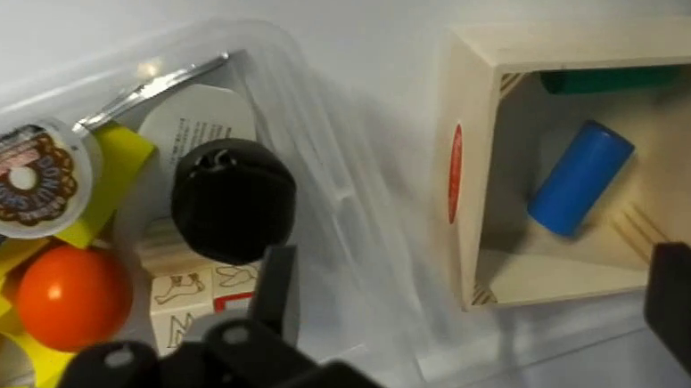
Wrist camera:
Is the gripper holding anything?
Nothing that can be seen clearly
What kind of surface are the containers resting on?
A plain whitish surface
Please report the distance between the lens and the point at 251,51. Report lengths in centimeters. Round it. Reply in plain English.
Maybe 31 cm.
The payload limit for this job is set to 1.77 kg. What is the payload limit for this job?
The payload limit is 1.77 kg.
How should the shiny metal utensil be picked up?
Pinch it across its thin handle
